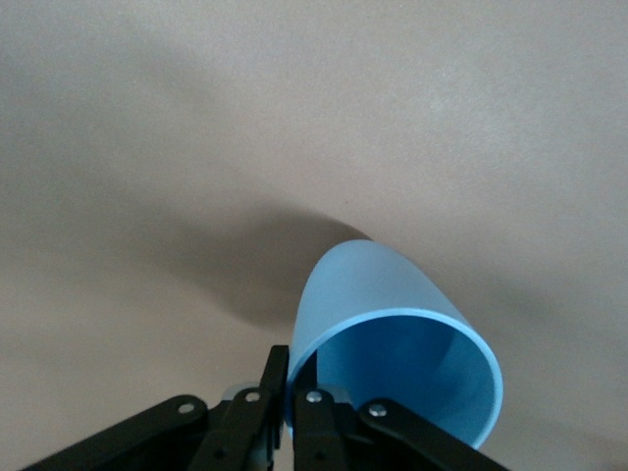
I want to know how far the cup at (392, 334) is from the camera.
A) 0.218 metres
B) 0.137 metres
A
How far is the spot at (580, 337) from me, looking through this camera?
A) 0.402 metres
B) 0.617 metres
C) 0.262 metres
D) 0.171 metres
C
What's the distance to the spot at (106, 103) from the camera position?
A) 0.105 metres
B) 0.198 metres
B
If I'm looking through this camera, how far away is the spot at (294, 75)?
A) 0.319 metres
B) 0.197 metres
B
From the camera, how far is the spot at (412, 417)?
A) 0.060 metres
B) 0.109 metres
B
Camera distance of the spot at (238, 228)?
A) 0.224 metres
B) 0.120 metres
A
